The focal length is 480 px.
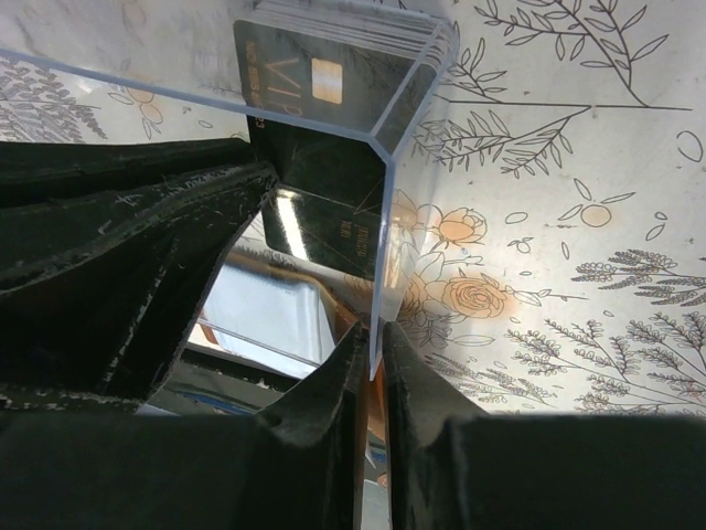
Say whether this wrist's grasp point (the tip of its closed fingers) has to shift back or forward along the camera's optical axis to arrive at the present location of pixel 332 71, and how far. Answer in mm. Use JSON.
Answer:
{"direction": "back", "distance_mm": 24}

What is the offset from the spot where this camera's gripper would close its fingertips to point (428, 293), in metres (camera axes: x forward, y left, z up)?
(0.062, -0.027, 0.007)

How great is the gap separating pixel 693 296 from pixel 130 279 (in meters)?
0.179

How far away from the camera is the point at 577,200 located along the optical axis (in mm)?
150

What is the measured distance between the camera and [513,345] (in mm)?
215

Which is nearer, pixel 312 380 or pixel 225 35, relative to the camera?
pixel 312 380

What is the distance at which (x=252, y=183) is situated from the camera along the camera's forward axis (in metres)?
0.142

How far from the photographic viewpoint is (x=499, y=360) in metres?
0.227

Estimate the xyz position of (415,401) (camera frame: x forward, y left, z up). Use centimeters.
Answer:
(8.3, -1.1, -2.4)

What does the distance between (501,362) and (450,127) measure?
127 mm

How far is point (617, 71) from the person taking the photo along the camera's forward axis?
119 mm

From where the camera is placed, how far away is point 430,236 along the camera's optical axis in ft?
0.613

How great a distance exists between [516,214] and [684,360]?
95 mm

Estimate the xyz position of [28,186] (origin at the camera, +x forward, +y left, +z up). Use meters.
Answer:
(0.105, 0.069, 0.017)

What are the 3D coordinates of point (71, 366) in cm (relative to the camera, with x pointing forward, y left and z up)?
(11.6, 6.7, -2.4)

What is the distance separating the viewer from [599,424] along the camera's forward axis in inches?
1.28

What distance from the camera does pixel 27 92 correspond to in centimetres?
21.5

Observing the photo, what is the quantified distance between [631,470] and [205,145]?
0.446 feet

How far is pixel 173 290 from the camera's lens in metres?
0.145

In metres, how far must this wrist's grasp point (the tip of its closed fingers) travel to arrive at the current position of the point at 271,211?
0.057

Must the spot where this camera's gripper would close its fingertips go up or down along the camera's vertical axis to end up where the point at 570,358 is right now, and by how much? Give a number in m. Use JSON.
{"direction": "down", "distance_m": 0.021}

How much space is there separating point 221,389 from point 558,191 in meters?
0.324

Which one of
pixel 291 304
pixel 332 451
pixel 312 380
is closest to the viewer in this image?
pixel 332 451

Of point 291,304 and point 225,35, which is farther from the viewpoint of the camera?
point 291,304

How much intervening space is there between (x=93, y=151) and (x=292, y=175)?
5.4 centimetres

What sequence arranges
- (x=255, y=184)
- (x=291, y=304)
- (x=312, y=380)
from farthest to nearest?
(x=291, y=304) → (x=255, y=184) → (x=312, y=380)

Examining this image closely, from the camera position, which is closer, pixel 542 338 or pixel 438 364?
pixel 542 338
